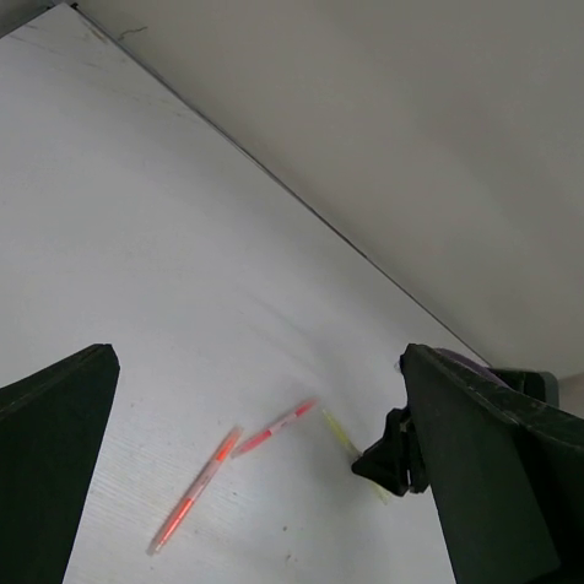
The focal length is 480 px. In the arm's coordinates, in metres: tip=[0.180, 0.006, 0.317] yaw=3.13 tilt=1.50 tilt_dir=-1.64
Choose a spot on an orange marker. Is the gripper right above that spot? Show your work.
Orange marker: at (189, 499)
Going straight down, the gripper lands at: (10, 510)
Error right in the picture ≈ 0.152 m
Error up in the picture ≈ 0.028 m
Picture right, in the arm's axes = (cos(yaw), sin(yaw)) = (cos(3.13), sin(3.13)) = (-1.000, 0.012)
Picture up, in the arm's axes = (-sin(yaw), cos(yaw)) = (-0.012, -1.000)
Move = error right × picture right + error up × picture up = 0.152 × (-1.000, 0.012) + 0.028 × (-0.012, -1.000) = (-0.152, -0.026) m
Target = tip + move = (0.180, 0.006) + (-0.152, -0.026) = (0.028, -0.020) m
Length of the move = √((-0.152)² + (-0.026)²) = 0.154 m
Lined up (within 0.02 m)? 0.154 ≥ 0.02, so no
